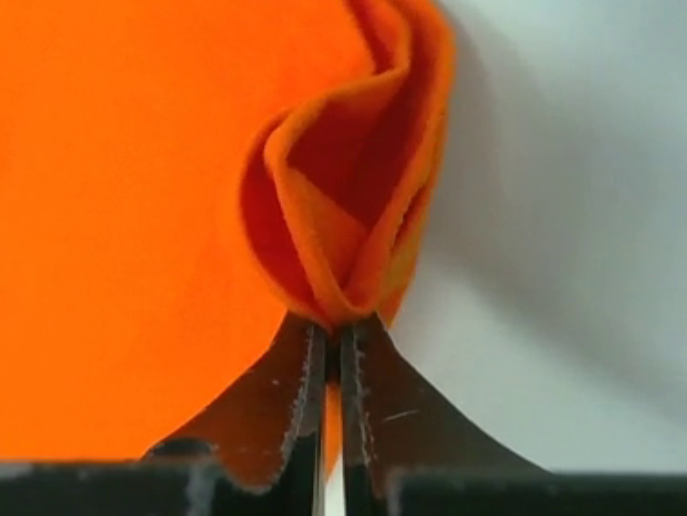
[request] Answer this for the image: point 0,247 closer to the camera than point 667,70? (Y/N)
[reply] N.
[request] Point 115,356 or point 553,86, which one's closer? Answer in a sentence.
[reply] Point 553,86 is the nearer one.
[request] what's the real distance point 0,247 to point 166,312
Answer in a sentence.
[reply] It's about 10.2 centimeters.
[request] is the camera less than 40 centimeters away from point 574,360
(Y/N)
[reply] Y.
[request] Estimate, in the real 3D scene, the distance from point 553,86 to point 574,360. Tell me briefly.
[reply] About 6.5 centimeters, straight-line.
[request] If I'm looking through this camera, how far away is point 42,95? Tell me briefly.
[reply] Looks like 27.4 centimeters.
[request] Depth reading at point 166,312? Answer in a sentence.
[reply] Point 166,312 sits about 26.5 centimeters away.
